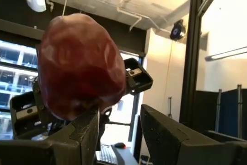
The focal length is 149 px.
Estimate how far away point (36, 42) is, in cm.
302.3
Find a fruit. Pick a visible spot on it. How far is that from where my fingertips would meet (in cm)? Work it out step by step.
Where the fingertips would meet: at (119, 109), depth ≈ 11.0 cm
Fruit: at (79, 71), depth ≈ 9.1 cm
Ahead = object depth - fingertip depth = 9.1 - 11.0 = -1.9 cm
Right of the fingertips ≈ -2.6 cm
Down from the fingertips ≈ -2.7 cm
Total distance = √(ahead² + right² + down²) = √((-1.9)² + (-2.6)² + (-2.7)²) = 4.2 cm
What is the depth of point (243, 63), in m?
2.471
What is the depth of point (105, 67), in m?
0.094
